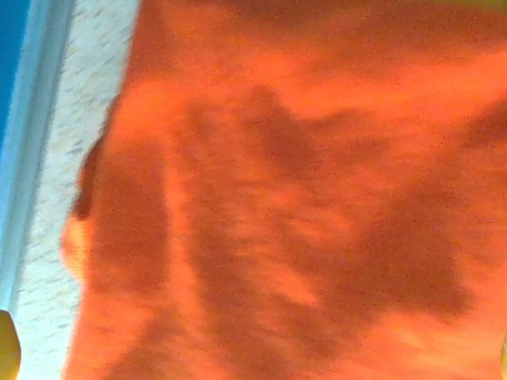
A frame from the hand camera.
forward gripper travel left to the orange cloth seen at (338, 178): 9.4 cm
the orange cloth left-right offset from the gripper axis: Right 3.0 cm
